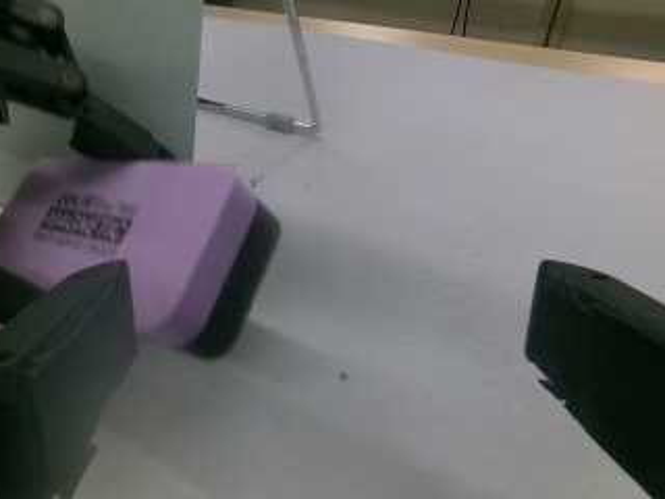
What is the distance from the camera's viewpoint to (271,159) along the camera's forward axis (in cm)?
25.9

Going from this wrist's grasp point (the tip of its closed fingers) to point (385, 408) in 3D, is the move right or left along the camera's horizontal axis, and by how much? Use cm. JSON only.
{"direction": "right", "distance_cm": 1.8}

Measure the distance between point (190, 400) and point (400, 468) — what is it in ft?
0.226

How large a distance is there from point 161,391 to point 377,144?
0.186 metres

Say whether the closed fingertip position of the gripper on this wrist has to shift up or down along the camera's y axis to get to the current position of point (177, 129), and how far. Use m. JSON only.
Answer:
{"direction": "up", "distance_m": 0.050}

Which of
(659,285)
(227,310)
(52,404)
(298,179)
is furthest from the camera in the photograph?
(298,179)

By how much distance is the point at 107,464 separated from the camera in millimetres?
129

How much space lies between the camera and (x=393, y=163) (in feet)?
0.843

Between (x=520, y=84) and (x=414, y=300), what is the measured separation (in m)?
0.234

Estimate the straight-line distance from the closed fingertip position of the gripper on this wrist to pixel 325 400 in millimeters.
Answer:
53

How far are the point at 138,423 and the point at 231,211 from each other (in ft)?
0.257

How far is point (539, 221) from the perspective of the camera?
220mm

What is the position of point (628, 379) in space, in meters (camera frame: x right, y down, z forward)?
(0.045, 0.020, 0.074)

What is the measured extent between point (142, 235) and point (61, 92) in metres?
0.058

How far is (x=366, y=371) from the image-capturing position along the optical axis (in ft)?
0.510

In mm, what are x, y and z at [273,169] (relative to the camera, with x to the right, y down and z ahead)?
(-34, -45, 251)

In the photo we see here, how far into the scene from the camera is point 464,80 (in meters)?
0.344

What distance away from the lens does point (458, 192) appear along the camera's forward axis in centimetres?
23.6

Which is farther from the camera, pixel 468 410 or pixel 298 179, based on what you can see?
pixel 298 179

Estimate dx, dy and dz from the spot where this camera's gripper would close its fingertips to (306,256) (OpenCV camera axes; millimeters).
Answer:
(-10, -5, 86)

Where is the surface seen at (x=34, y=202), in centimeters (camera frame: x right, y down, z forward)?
(-10.9, -1.7, 15.4)

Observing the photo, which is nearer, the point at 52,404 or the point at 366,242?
the point at 52,404

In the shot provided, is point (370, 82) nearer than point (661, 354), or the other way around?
point (661, 354)

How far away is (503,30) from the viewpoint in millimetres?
1385

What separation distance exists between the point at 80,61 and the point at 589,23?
1523mm

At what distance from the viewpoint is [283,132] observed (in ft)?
0.925

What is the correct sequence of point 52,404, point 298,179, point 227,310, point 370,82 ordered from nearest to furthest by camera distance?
1. point 52,404
2. point 227,310
3. point 298,179
4. point 370,82
